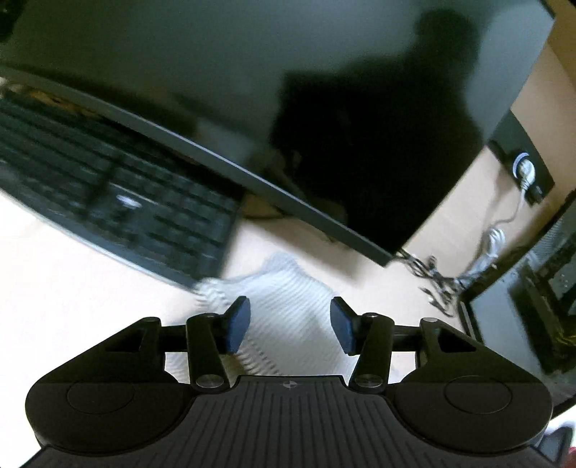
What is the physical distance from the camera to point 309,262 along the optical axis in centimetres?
36.1

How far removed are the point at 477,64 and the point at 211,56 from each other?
0.232 meters

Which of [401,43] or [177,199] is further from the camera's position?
[177,199]

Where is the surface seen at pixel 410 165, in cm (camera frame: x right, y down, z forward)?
(11.0, -6.3, 22.0)

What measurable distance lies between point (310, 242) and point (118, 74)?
1.069 ft

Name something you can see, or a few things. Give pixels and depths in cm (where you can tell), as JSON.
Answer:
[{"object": "cloth", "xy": [288, 295]}, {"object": "dark monitor", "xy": [324, 108], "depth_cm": 19.9}, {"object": "black keyboard", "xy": [126, 202], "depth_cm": 20.9}]

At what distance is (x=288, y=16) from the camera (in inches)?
6.10

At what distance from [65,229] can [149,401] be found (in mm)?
212

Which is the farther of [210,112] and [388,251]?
[388,251]

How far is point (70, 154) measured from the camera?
0.189m

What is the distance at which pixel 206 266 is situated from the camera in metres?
0.230

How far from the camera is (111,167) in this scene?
0.689 feet

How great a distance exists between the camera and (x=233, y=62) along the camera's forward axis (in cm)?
17.8

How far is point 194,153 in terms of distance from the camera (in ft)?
0.733

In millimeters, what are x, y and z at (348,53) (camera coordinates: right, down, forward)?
(46, -141, 171)

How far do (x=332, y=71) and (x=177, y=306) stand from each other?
0.775 feet

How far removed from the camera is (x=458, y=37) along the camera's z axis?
5.83 inches

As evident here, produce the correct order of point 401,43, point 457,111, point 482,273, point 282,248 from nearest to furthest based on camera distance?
point 401,43 < point 457,111 < point 282,248 < point 482,273
